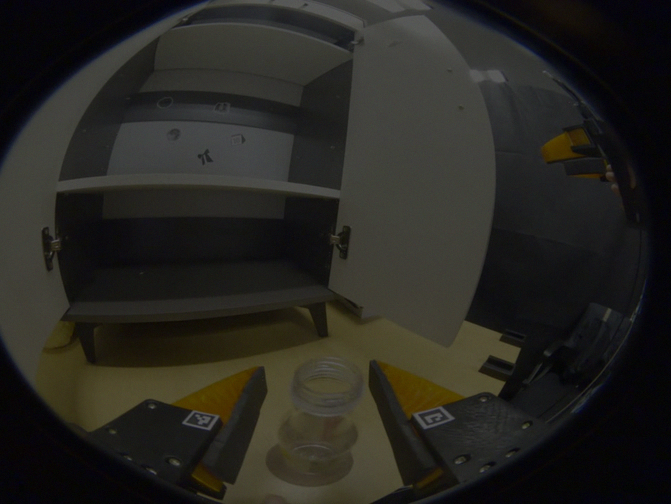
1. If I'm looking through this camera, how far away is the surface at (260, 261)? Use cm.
approx. 53.7cm
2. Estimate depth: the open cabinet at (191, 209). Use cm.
approx. 45.6cm
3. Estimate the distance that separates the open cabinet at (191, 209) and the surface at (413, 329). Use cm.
approx. 54.4cm
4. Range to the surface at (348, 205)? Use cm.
approx. 37.5cm
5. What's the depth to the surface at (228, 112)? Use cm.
approx. 43.6cm
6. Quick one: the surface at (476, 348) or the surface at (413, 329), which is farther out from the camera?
the surface at (476, 348)
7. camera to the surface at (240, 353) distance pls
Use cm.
approx. 32.6cm
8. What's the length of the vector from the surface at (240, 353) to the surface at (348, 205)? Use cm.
approx. 34.8cm
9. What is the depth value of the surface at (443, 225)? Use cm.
approx. 24.7cm
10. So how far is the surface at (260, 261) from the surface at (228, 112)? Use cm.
approx. 47.1cm
